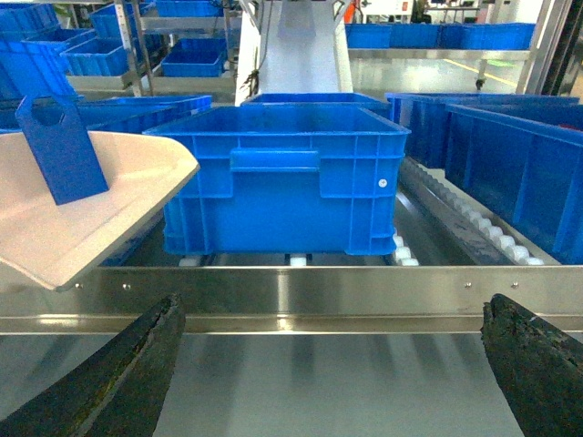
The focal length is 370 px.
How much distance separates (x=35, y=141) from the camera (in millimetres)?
313

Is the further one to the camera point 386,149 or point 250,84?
point 250,84

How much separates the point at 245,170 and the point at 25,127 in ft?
0.684

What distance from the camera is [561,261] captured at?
0.486m

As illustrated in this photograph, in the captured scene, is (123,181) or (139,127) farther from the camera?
(139,127)

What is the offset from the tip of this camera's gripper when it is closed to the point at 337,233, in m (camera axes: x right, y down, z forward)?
(0.043, -0.012, 0.386)

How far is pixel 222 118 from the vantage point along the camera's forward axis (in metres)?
0.785

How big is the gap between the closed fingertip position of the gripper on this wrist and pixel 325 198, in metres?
0.368

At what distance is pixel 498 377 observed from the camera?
9.1cm

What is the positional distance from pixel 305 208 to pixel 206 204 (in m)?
0.127

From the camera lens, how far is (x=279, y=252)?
0.505 m

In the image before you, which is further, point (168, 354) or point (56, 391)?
point (168, 354)

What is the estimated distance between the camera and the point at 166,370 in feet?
0.291

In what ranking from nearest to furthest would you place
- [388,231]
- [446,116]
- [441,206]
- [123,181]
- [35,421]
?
[35,421], [123,181], [388,231], [441,206], [446,116]

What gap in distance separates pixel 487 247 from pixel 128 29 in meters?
2.508

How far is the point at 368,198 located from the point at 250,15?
3.859 feet

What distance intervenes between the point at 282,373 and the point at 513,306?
71.9cm

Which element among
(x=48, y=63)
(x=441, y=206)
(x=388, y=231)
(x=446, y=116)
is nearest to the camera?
(x=388, y=231)

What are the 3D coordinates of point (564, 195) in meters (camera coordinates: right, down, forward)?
(0.347, -0.039, 0.476)

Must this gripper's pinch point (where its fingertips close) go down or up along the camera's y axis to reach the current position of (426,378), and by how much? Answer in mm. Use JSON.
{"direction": "down", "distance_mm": 287}

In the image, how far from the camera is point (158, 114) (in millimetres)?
768

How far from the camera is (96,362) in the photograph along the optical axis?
7.2cm

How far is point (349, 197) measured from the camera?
459 millimetres

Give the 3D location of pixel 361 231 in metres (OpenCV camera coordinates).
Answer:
(0.083, 0.008, 0.484)

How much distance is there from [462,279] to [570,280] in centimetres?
12.5

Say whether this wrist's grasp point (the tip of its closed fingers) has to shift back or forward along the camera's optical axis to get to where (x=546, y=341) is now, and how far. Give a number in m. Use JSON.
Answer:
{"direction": "back", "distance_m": 0.022}

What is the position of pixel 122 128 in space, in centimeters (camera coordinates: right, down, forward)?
(-29.4, -16.2, 61.0)
